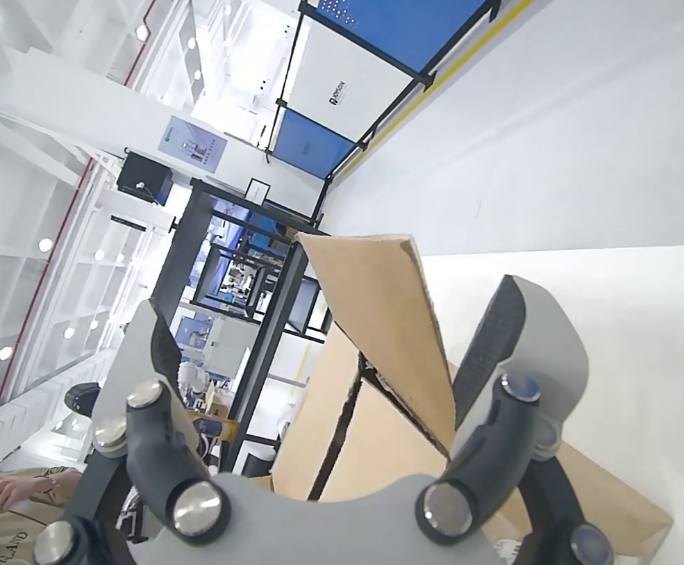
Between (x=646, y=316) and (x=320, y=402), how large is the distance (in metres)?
0.326

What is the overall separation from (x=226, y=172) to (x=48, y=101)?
1.890 m

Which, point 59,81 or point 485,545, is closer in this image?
point 485,545

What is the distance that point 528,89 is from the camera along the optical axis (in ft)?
4.923

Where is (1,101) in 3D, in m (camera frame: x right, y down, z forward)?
(-3.388, -1.771, 2.955)

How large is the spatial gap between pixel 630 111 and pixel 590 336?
114.9 cm

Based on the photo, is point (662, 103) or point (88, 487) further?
point (662, 103)

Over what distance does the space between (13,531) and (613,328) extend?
4.068 ft

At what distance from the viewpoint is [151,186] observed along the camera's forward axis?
3.430 meters

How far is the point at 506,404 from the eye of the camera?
0.240 ft

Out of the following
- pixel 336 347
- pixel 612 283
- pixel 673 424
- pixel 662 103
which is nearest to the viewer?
pixel 673 424

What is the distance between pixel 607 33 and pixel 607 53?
11.0 centimetres

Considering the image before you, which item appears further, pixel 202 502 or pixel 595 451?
pixel 595 451

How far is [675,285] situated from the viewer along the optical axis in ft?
0.782

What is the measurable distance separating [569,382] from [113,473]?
0.342 feet

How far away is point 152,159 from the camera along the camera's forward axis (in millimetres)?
3423

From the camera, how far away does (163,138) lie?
11.068 feet

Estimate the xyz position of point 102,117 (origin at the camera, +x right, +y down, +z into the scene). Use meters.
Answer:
(-2.476, -1.671, 3.232)

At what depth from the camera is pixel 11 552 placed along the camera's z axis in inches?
27.88

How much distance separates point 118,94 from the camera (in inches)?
127.13

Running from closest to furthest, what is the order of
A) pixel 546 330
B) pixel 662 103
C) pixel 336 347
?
pixel 546 330 < pixel 336 347 < pixel 662 103

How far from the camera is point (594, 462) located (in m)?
0.247

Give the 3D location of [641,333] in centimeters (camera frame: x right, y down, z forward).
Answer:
(22.9, 4.0, 24.9)
